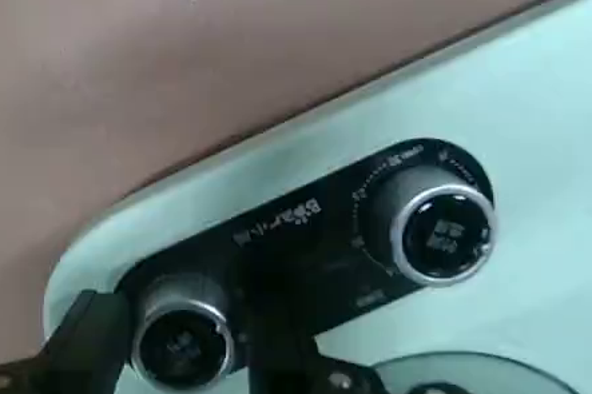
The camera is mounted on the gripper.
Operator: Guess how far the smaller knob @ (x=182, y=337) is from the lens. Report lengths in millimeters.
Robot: about 144 mm
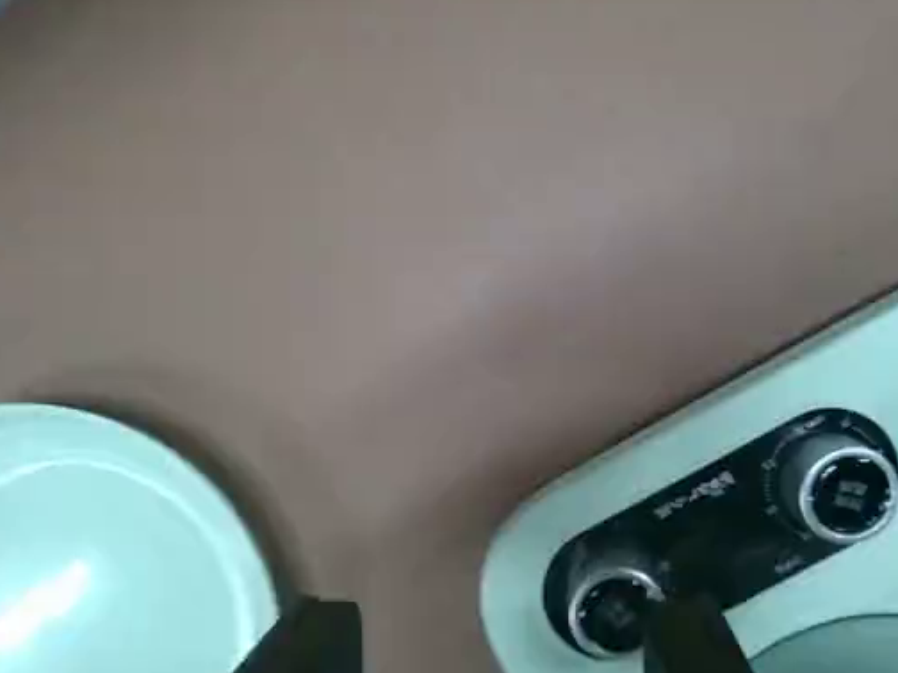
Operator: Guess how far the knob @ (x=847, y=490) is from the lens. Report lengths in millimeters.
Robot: about 209 mm
